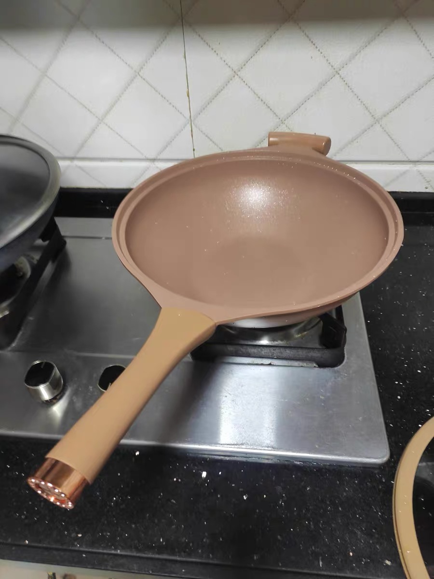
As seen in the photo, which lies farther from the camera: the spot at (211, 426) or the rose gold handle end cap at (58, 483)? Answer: the spot at (211, 426)
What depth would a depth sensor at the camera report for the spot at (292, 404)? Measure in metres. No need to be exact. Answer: approx. 0.62 metres
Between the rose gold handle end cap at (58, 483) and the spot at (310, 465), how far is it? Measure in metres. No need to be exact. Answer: approx. 0.27 metres
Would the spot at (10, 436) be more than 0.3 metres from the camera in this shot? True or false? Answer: true
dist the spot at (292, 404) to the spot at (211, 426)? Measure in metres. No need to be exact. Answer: approx. 0.09 metres
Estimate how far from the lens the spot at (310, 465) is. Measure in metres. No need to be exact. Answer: approx. 0.59 metres
